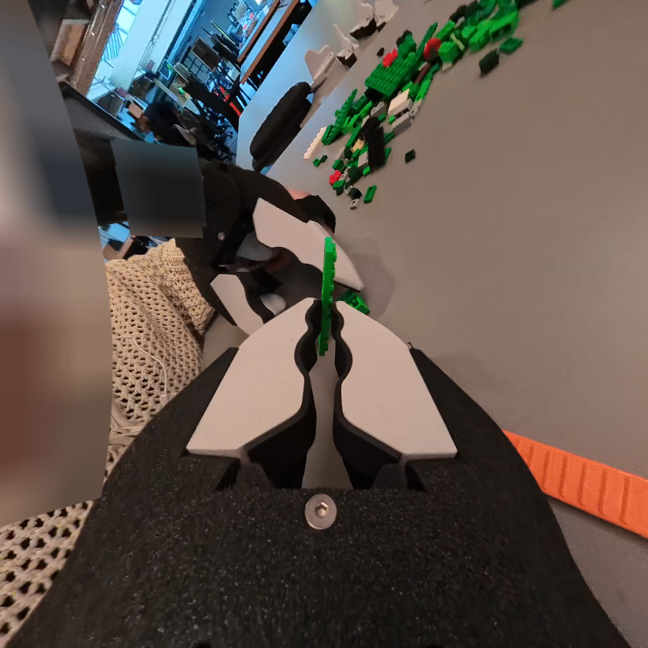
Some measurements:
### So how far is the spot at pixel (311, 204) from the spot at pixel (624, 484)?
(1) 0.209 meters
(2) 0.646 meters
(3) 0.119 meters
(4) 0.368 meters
1

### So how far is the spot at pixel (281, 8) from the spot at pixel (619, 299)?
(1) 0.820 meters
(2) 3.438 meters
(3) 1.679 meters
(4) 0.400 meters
2

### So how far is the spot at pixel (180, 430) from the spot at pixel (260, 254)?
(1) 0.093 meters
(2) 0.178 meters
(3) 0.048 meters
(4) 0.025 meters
2

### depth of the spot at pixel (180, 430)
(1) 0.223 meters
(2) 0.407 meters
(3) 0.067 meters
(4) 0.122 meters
3

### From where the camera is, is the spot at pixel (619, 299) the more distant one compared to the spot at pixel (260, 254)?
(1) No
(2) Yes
1

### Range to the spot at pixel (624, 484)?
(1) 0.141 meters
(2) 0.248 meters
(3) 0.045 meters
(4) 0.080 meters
4

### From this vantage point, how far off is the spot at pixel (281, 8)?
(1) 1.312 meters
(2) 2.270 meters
2

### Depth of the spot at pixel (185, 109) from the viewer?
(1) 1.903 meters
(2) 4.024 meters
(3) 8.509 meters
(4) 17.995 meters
2

